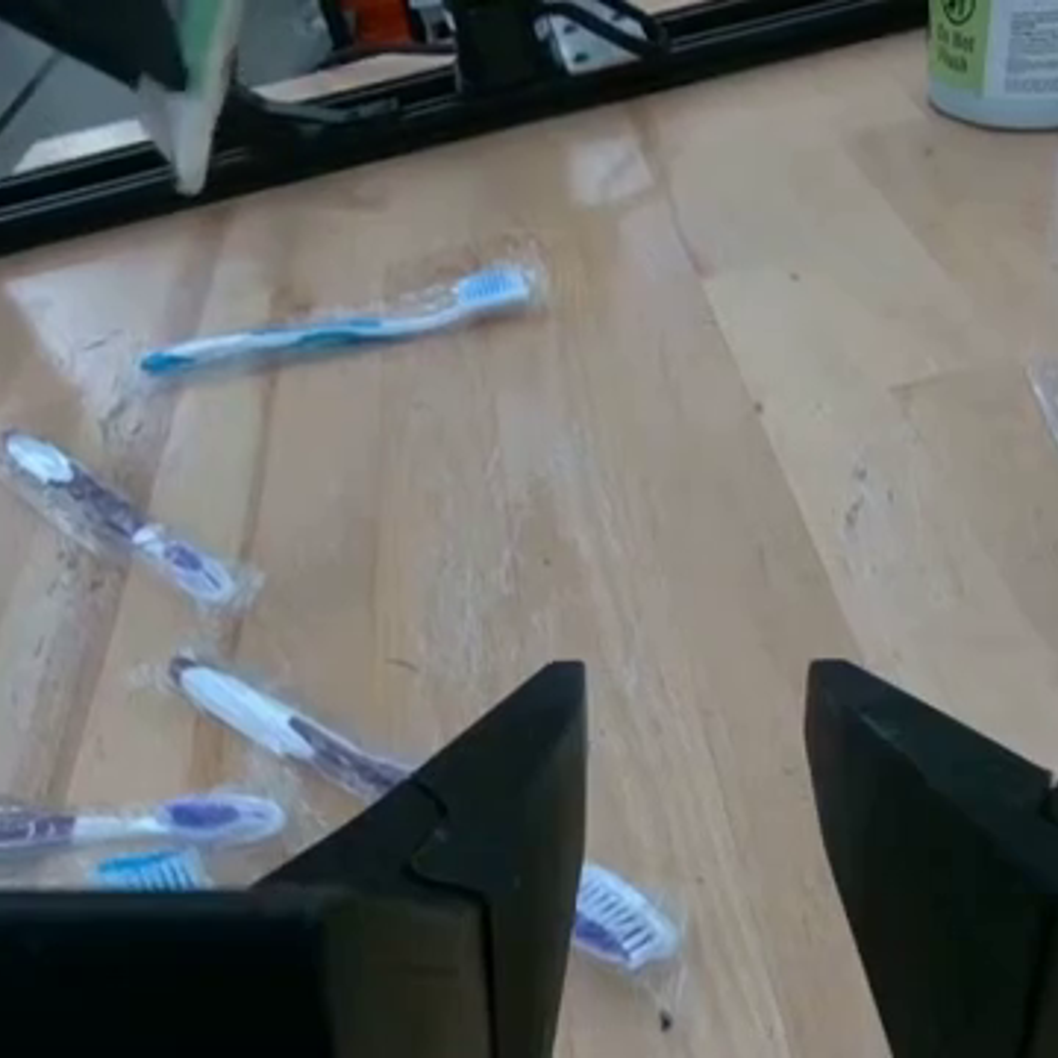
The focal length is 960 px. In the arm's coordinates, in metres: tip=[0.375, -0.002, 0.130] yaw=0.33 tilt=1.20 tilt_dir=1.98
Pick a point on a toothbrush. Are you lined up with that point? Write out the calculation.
Toothbrush: pixel (492, 292)
Spot straight below the gripper: below the image
Offset right in the image ≈ -0.081 m
Offset up in the image ≈ 0.308 m
Image right, in the arm's axes = (cos(yaw), sin(yaw)) = (cos(0.33), sin(0.33)) = (0.946, 0.324)
Image up, in the arm's axes = (-sin(yaw), cos(yaw)) = (-0.324, 0.946)
Move = offset right × image right + offset up × image up = -0.081 × (0.946, 0.324) + 0.308 × (-0.324, 0.946) = (-0.176, 0.265) m
Goal = tip + move = (0.375, -0.002) + (-0.176, 0.265) = (0.199, 0.263) m
Distance to move = √((-0.176)² + 0.265²) = 0.318 m
Lined up (within 0.02 m)? 0.318 ≥ 0.02, so no
